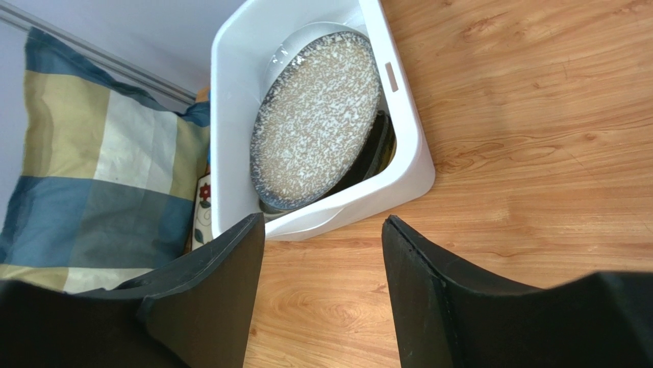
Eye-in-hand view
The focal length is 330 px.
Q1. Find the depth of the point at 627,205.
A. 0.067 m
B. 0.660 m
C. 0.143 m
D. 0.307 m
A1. D.

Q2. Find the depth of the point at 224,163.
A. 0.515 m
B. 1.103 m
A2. A.

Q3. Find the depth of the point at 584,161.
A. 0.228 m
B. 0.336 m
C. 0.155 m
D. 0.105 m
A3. B.

